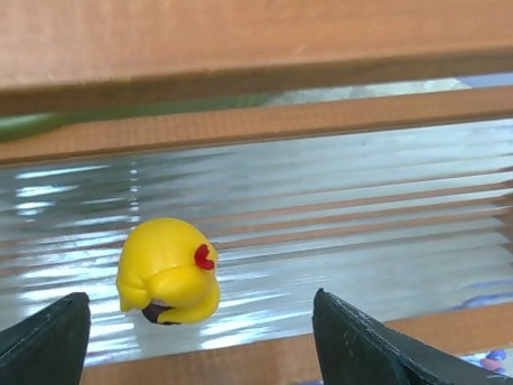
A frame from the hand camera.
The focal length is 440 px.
Operator: What's the distance from the claw tips to the yellow toy?
Robot: 1.6 centimetres.
